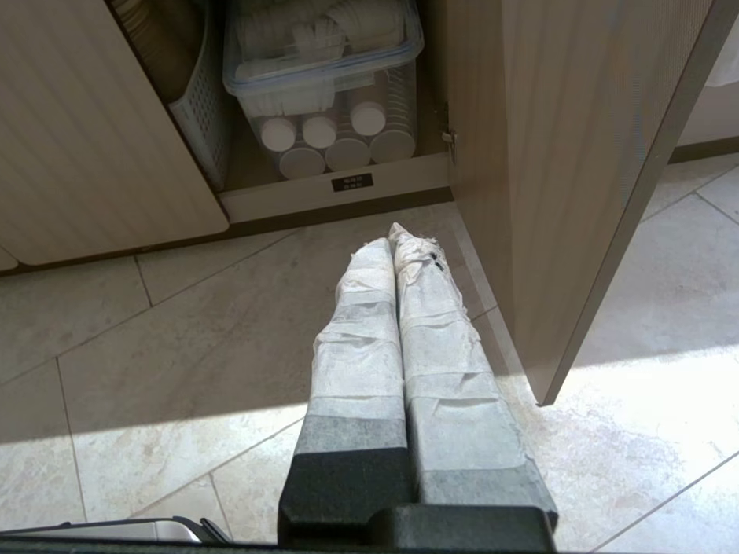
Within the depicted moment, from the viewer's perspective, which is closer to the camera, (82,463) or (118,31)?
(118,31)

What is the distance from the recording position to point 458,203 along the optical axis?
0.849 metres

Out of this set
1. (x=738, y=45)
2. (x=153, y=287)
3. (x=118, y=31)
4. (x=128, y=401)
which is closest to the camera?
(x=118, y=31)

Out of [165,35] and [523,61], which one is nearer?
[523,61]

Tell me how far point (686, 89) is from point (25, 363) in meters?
1.029

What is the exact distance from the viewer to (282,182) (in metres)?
0.873

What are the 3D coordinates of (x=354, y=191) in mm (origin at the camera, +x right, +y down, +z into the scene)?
(-29, -152, 895)

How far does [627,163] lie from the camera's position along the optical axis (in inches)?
12.64

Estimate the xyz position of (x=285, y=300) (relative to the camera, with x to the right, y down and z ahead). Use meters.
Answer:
(-0.148, 0.041, 0.878)

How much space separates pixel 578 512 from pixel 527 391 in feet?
0.539

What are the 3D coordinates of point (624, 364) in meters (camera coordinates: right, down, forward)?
(0.366, 0.126, 0.735)

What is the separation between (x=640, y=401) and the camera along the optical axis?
2.304 feet

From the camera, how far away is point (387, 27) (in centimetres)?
82.2

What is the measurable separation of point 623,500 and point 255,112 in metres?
0.742

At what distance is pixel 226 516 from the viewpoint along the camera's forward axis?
0.689 m

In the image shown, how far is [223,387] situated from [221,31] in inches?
25.40

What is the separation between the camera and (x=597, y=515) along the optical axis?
2.072 ft

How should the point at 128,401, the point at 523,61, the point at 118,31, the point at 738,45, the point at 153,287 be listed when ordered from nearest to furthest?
the point at 523,61, the point at 118,31, the point at 738,45, the point at 128,401, the point at 153,287

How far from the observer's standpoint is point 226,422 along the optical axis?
0.766m

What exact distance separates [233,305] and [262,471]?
11.81 inches

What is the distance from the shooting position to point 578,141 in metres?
0.376

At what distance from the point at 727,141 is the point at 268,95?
79.3 centimetres
